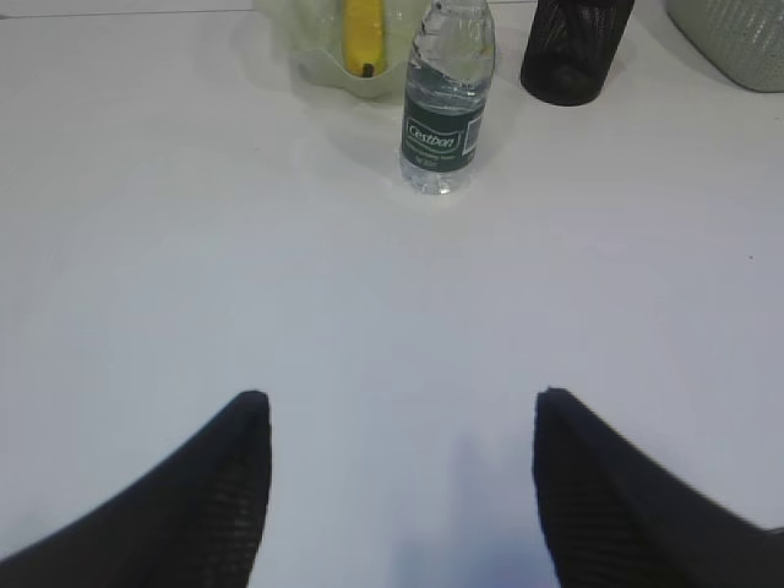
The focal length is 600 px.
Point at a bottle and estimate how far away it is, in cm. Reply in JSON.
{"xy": [446, 105], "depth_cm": 41.7}
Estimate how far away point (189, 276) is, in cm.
41.9
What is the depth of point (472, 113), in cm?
42.6
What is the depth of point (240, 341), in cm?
38.9
